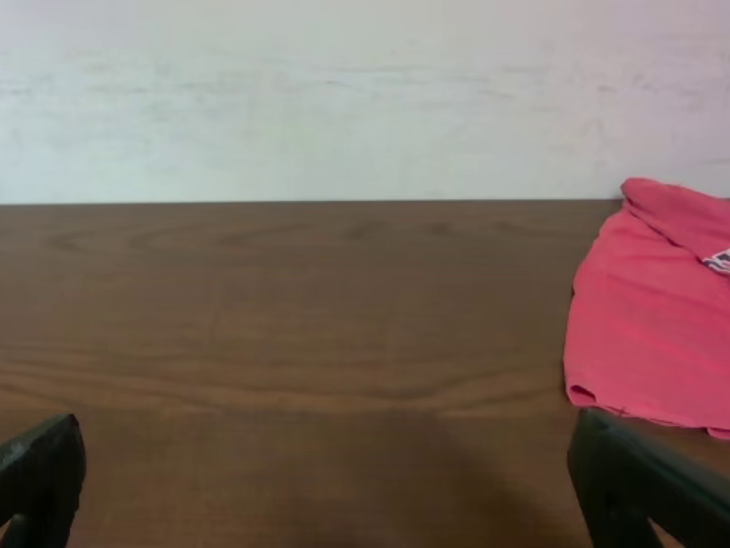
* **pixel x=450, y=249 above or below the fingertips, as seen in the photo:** Above.
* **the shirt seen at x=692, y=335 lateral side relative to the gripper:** Right.
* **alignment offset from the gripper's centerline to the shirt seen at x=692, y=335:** 10.9 inches right, 5.0 inches down.
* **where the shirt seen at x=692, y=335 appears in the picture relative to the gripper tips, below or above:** Above.
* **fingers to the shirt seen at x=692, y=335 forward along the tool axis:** 9.7 inches.
